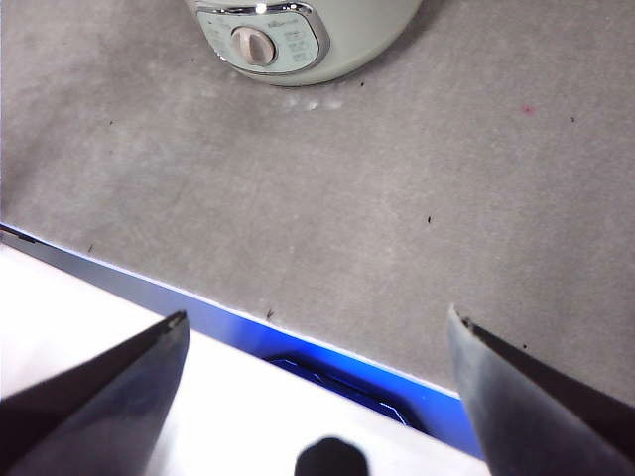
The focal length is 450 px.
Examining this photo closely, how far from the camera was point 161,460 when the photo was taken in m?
0.370

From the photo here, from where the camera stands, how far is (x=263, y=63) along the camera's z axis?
1.321ft

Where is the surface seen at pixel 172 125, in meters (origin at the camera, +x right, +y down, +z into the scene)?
(-0.171, -0.124, 0.499)

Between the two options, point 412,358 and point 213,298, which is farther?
point 213,298

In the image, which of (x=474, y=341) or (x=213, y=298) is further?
(x=213, y=298)

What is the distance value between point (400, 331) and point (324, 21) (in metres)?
0.263

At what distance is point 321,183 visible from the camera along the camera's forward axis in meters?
0.425

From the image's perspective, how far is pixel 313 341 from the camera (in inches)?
14.70

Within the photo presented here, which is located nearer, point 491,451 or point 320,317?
point 491,451

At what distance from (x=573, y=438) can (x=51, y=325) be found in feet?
1.588

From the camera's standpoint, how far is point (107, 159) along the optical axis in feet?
1.660

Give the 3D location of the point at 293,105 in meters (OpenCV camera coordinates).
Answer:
(-0.034, -0.137, 0.466)

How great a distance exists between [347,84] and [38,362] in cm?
40.8

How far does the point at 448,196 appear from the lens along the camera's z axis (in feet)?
1.268

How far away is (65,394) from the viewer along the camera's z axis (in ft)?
0.268

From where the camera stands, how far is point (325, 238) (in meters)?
0.404

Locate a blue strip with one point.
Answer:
(327, 362)

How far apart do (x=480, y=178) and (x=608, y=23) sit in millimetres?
190
